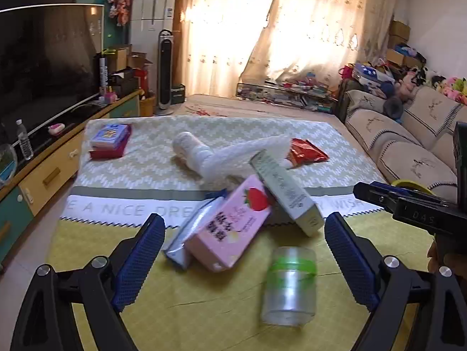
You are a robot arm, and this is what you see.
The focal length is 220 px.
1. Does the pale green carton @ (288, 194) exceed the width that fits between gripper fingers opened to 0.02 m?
yes
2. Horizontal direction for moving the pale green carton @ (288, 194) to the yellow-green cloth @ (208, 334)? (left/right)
left
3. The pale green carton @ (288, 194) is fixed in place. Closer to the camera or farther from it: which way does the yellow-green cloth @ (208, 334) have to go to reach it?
farther
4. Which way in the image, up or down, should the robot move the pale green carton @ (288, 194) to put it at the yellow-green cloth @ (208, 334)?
down
